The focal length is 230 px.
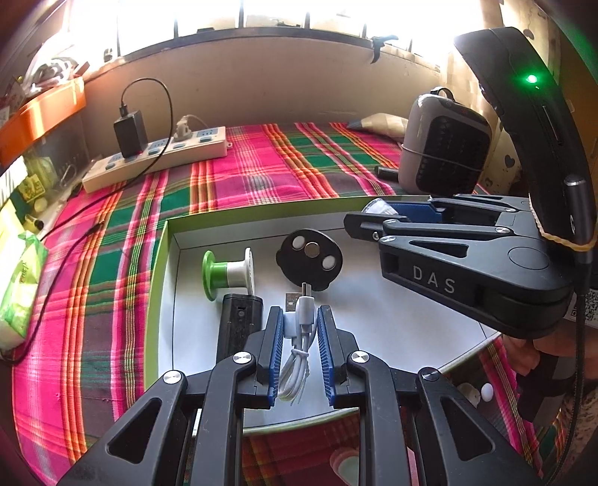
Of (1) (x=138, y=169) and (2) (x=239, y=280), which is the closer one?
(2) (x=239, y=280)

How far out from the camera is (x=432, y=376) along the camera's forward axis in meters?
0.06

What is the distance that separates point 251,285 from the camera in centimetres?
13.6

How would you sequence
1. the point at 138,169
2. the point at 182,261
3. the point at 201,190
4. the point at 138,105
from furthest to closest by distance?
the point at 138,105
the point at 138,169
the point at 201,190
the point at 182,261

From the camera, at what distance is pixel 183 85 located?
1.108ft

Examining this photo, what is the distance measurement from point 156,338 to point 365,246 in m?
0.17

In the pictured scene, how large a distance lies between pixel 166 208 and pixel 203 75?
343 mm

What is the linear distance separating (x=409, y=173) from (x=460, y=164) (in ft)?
0.22

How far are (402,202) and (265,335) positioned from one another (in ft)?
0.43

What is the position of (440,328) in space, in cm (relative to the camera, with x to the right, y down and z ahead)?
(10.9, 5.7, 14.6)

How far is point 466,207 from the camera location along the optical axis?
11.6 centimetres

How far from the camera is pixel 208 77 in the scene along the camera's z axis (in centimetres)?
34.5

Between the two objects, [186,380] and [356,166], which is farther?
[356,166]

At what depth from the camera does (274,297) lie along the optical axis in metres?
0.16

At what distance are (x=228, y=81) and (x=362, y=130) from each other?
300 mm

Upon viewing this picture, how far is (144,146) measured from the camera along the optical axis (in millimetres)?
269

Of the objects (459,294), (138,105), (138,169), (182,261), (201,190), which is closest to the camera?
(459,294)

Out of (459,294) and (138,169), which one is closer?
(459,294)

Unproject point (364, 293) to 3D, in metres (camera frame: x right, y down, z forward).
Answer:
(0.049, 0.029, 0.164)

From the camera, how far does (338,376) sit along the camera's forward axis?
0.07m

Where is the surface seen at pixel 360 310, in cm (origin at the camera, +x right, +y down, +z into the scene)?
(4.4, 4.0, 15.5)

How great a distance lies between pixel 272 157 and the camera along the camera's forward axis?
30.1 centimetres

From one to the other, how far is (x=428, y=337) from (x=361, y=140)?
361 mm
